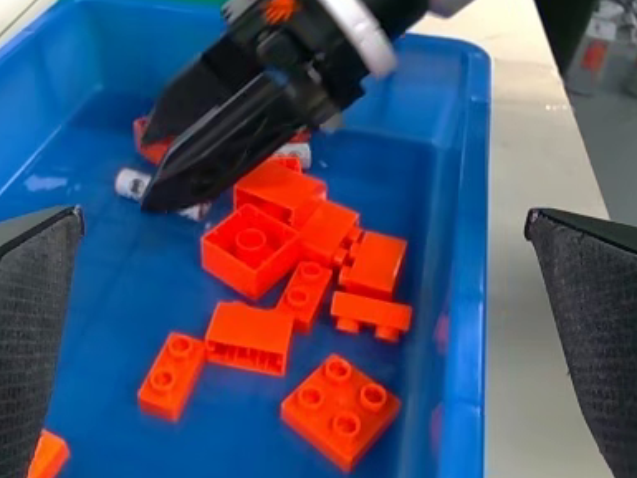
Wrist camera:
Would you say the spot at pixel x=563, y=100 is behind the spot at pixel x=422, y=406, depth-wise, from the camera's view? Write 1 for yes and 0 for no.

1

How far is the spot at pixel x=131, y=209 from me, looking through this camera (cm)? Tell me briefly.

In camera coordinates, the spot at pixel x=131, y=209 has a depth of 30.0 centimeters.

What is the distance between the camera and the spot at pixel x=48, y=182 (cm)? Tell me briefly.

In this image, the depth of the spot at pixel x=48, y=182 is roughly 31.0 centimeters.

